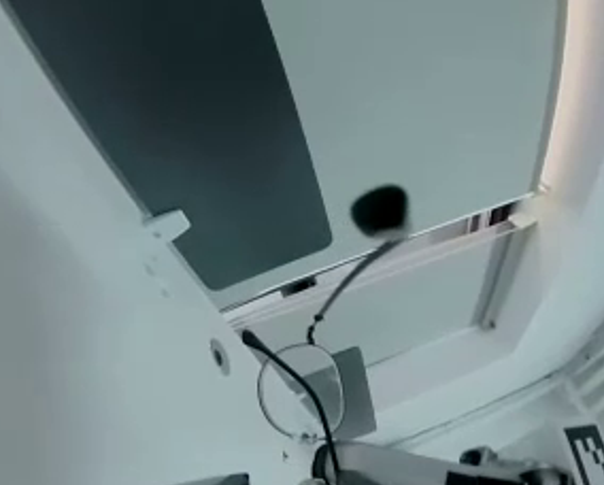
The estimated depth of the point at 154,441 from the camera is 0.25 meters.
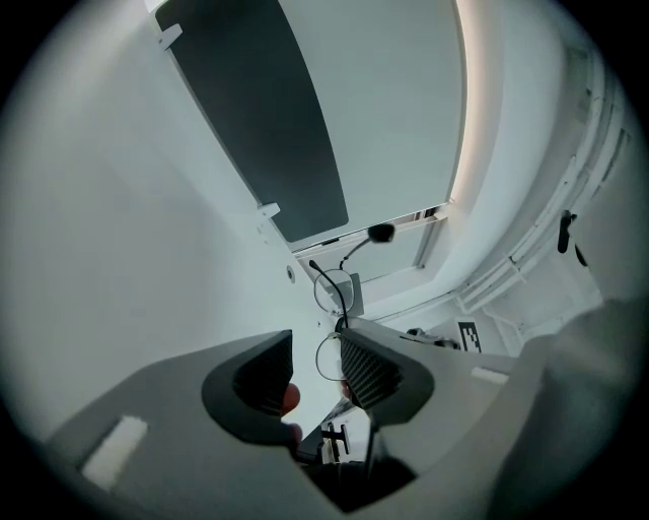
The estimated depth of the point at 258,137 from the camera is 0.28 meters.
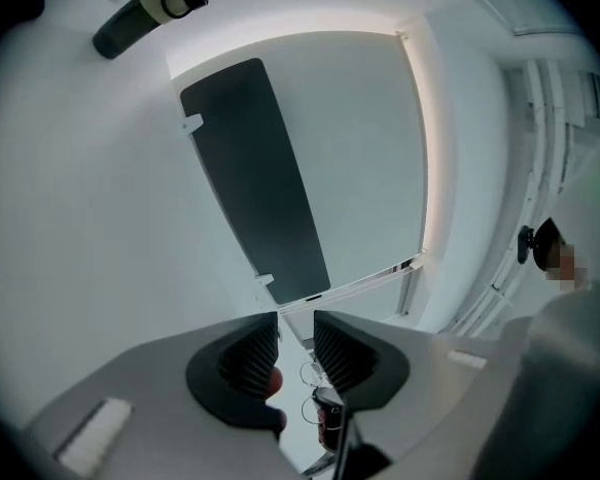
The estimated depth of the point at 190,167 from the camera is 0.31 meters.
